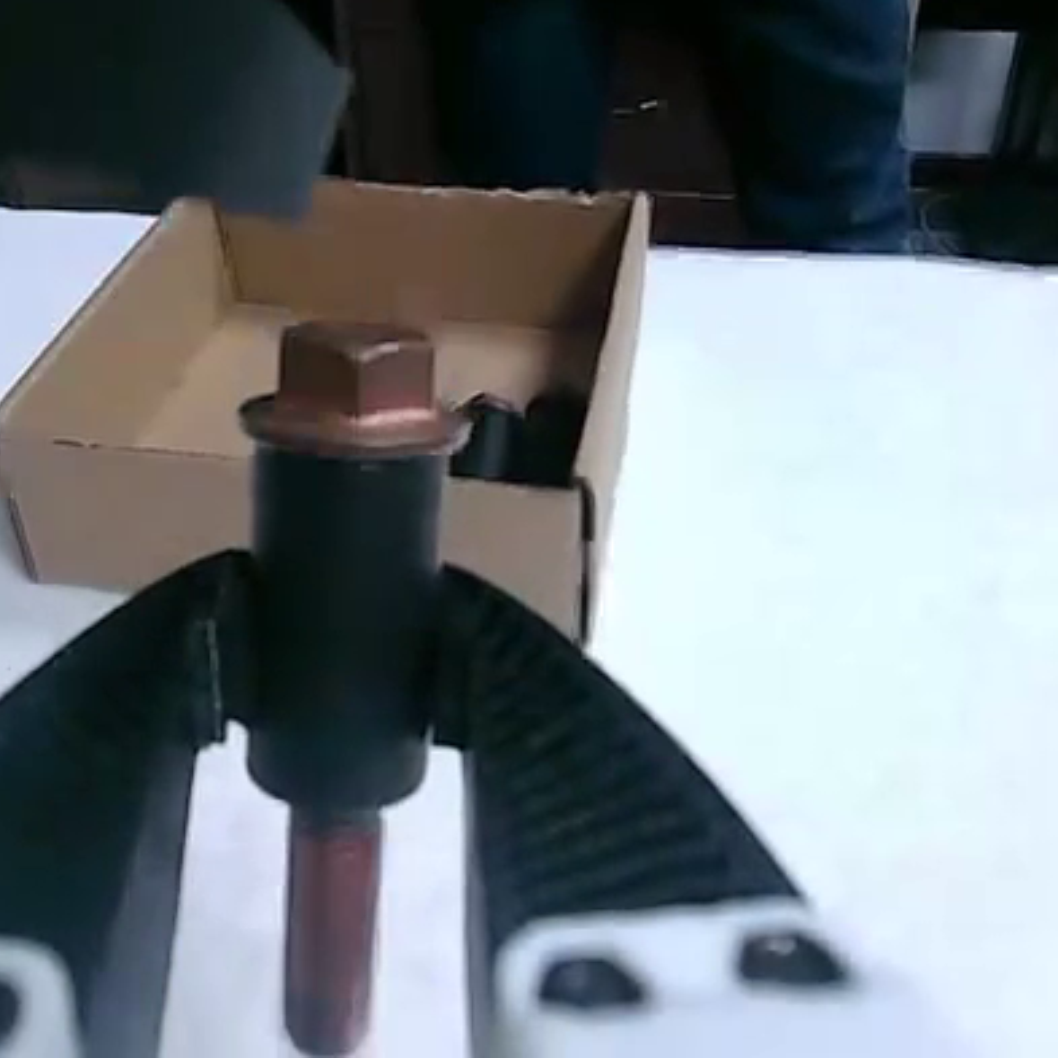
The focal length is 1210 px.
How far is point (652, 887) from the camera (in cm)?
8.5
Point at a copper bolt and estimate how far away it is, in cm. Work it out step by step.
Position in the image: (351, 397)
Opposite edges: (352, 453), (358, 323)
Size in pixels = sqrt((358 - 352)^2 + (453 - 323)^2) = 130 px
Actual size: about 1.3 cm
Distance from the camera = focal length * actual size / size in pixels = 1210 * 1.3 / 130 = 12.1 cm
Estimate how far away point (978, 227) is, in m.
2.093
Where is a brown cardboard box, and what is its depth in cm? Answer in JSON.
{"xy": [160, 351], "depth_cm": 38.6}
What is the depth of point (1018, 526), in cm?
31.9
